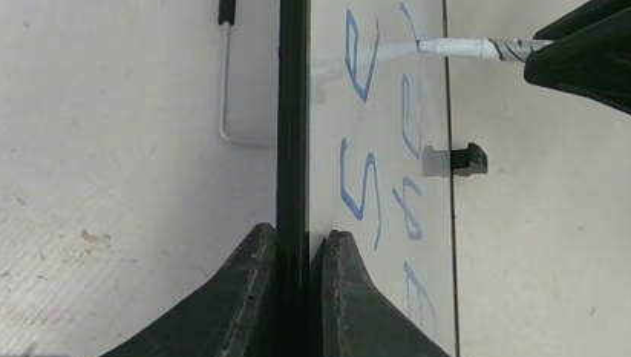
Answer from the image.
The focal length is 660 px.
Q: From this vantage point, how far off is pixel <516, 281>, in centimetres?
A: Roughly 44.6 cm
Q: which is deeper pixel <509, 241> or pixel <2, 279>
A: Pixel <509, 241>
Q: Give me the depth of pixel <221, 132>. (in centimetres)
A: Roughly 39.5 cm
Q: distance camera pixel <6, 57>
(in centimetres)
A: Roughly 36.3 cm
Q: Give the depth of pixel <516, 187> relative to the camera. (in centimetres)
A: Roughly 46.1 cm
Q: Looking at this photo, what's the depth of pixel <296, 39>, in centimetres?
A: Roughly 13.8 cm
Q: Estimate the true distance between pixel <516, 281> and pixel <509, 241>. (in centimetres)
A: Roughly 2.7 cm
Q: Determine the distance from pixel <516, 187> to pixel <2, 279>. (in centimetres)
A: Roughly 32.8 cm
